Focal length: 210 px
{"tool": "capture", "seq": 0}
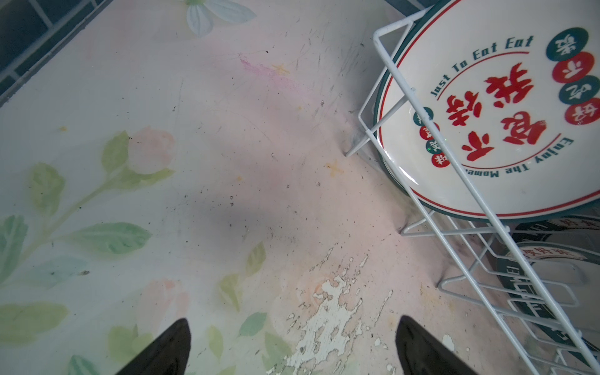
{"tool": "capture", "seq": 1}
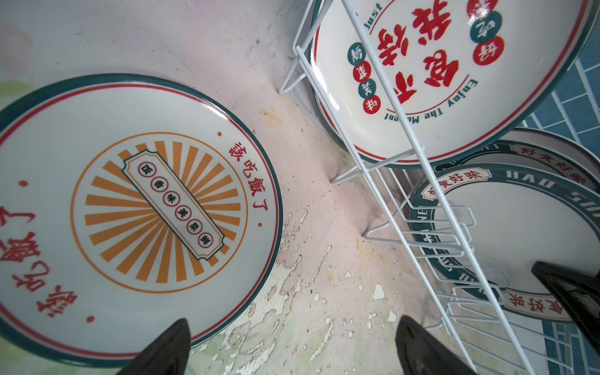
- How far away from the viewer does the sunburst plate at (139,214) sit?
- 15.2 centimetres
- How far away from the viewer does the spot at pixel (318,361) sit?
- 20.3 centimetres
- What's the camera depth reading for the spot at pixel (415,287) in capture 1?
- 29.6 centimetres
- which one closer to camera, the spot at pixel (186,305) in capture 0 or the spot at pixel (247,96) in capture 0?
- the spot at pixel (186,305) in capture 0
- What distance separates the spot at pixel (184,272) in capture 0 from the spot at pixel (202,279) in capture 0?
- 1.7 centimetres
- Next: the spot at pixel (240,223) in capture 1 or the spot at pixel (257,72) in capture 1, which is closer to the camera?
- the spot at pixel (240,223) in capture 1
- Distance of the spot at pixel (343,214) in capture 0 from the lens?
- 24.5 centimetres
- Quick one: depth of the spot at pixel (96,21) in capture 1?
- 16.2 centimetres
